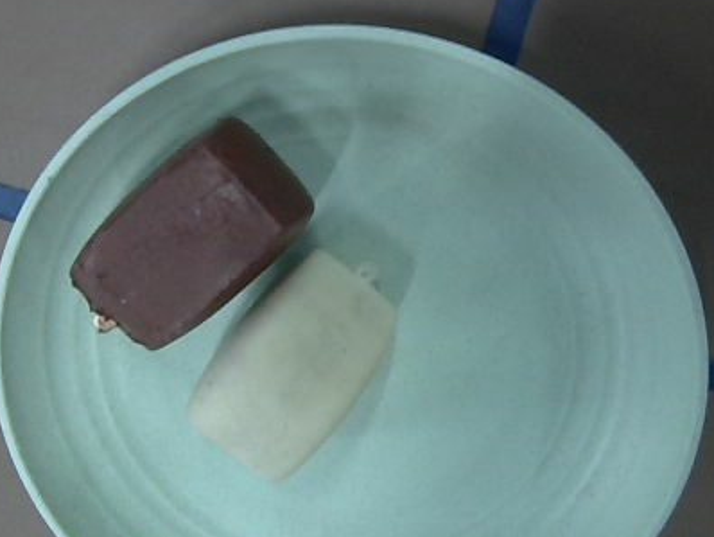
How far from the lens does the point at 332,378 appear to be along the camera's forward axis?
214 millimetres

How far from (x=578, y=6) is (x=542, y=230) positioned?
6.1cm

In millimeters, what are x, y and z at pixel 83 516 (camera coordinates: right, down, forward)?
(-85, 77, 258)

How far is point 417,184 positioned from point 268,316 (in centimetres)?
5.8

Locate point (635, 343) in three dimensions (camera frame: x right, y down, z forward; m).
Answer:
(0.079, 0.021, 0.237)

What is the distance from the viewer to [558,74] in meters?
0.225

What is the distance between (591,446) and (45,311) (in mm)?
167

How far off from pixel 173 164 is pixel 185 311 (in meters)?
0.037

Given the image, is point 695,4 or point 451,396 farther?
point 451,396

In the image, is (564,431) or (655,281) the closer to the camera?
(655,281)

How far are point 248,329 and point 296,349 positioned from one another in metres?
0.014

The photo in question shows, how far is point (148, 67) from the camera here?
0.761 ft

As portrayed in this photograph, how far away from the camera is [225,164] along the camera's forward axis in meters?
0.194

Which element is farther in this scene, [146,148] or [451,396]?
[451,396]

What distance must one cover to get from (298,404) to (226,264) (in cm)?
4.1

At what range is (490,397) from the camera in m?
0.253

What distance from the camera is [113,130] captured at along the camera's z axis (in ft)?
0.709

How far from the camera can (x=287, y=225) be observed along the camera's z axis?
200 millimetres

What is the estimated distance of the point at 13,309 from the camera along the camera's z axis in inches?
9.16

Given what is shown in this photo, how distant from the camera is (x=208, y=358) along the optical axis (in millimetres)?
254

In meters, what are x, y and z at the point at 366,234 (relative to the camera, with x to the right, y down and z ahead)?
(0.003, -0.010, 0.240)
